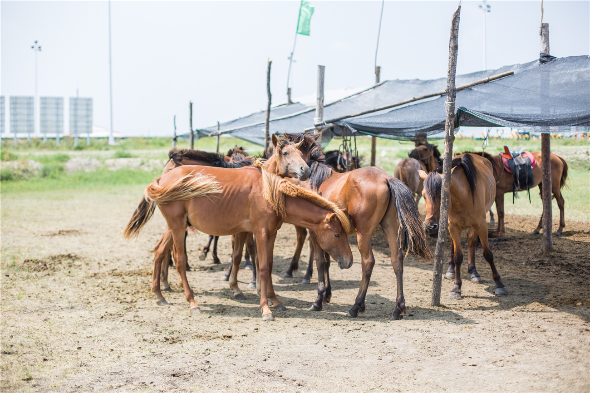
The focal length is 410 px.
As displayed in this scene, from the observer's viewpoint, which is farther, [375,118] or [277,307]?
[375,118]

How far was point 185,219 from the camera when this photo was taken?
557 cm

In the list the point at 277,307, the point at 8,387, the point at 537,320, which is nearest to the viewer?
the point at 8,387

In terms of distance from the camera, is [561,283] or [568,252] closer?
[561,283]

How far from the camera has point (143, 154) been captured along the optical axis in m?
28.9

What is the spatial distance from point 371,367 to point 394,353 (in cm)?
36

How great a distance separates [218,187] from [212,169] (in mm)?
445

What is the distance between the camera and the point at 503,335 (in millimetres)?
3930

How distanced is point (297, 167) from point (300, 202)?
0.69 meters

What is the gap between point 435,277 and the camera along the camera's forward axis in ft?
16.6

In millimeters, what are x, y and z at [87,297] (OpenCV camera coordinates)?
(-2948, 1437, 5828)

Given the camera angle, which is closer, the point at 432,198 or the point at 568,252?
the point at 432,198

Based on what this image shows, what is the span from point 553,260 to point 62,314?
7.35m

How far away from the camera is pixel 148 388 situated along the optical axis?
10.7 ft

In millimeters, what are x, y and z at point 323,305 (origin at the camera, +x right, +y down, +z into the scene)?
(381, 1466, 5500)

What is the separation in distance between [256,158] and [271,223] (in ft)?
6.58

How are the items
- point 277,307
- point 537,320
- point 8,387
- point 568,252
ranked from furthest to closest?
1. point 568,252
2. point 277,307
3. point 537,320
4. point 8,387

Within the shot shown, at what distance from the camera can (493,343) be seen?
3.75 meters

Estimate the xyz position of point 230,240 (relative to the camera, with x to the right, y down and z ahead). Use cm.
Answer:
(-162, 112, 1035)

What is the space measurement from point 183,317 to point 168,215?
1342 millimetres

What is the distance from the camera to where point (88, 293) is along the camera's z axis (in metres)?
6.02

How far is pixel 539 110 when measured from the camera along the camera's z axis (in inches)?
215

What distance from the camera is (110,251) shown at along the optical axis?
8.77 meters
